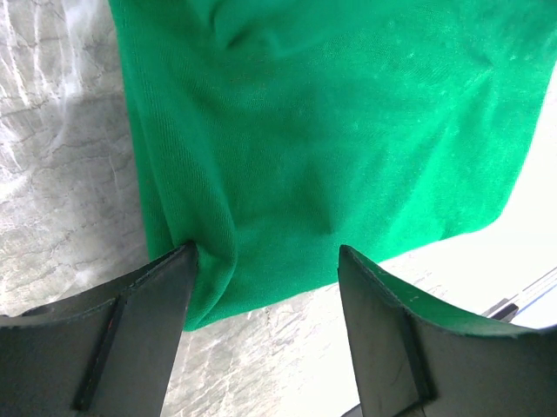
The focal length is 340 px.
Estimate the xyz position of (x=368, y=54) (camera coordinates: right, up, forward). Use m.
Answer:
(0.039, 0.067, 0.145)

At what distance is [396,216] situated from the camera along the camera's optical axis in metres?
0.20

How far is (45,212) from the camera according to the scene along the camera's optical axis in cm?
11.6

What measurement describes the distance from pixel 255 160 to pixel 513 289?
534 millimetres

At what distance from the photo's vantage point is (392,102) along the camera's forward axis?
164 mm

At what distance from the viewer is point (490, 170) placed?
23.3 cm

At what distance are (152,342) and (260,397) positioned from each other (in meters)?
0.20

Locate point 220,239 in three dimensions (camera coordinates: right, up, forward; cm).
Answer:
(-2.4, -1.2, 14.6)

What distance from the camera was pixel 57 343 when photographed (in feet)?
0.20

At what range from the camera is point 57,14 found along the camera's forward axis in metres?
0.09

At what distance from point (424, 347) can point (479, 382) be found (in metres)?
0.01

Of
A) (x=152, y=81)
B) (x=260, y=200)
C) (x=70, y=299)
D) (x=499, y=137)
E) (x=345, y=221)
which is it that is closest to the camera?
(x=70, y=299)

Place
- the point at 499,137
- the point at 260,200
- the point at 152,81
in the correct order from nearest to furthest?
the point at 152,81
the point at 260,200
the point at 499,137

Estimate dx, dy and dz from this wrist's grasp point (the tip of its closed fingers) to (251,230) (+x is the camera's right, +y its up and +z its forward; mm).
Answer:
(-6, 8, 9)

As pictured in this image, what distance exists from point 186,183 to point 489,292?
459 millimetres

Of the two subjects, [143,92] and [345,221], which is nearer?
[143,92]

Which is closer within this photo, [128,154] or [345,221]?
[128,154]

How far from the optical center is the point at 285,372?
0.27 metres

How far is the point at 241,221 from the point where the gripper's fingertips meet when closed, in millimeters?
17

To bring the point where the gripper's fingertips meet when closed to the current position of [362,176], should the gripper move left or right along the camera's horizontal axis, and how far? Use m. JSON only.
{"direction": "right", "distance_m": 0.050}

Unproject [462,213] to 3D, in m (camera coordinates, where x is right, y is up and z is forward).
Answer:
(0.130, -0.002, 0.238)

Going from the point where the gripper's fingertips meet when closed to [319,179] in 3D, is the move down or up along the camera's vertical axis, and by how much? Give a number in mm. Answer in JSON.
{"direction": "up", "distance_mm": 33}

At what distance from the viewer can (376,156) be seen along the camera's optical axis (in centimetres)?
17.6

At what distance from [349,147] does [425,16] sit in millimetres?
66

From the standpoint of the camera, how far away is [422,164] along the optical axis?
0.20 metres

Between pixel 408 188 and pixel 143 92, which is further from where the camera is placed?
pixel 408 188
